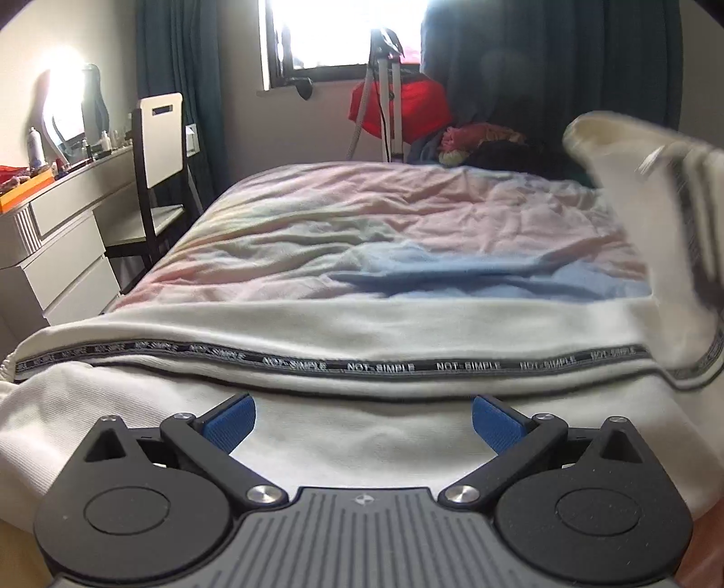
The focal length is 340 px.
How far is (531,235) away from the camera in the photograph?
1.457ft

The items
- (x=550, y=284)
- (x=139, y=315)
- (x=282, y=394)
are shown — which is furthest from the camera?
(x=550, y=284)

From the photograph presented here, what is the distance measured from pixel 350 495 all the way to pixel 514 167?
4.034ft

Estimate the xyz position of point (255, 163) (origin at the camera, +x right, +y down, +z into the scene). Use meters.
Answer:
(-0.609, -0.842, 1.663)

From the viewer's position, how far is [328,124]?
1.514 meters

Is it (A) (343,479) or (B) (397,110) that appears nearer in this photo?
(A) (343,479)

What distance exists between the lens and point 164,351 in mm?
220

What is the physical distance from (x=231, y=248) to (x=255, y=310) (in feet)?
0.593

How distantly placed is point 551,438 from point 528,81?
1791mm

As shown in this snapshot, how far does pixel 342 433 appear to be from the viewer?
7.80 inches

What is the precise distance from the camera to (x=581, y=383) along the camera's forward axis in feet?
0.700

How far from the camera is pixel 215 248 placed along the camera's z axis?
41.0 cm

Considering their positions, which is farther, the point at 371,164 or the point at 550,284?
the point at 371,164

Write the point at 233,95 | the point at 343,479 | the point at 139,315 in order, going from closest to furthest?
1. the point at 343,479
2. the point at 139,315
3. the point at 233,95

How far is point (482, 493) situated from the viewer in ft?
0.200

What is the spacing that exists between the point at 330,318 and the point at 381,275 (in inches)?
4.16

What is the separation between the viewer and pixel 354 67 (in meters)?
1.366

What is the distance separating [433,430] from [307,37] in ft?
6.486

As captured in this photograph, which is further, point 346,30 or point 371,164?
point 346,30

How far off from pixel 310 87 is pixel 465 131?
80.2 centimetres

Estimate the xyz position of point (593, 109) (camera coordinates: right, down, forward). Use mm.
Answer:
(1169, -1059, 1189)

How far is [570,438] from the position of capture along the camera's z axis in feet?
0.276

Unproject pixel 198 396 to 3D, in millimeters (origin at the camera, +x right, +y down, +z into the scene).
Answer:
(-114, 56, 205)
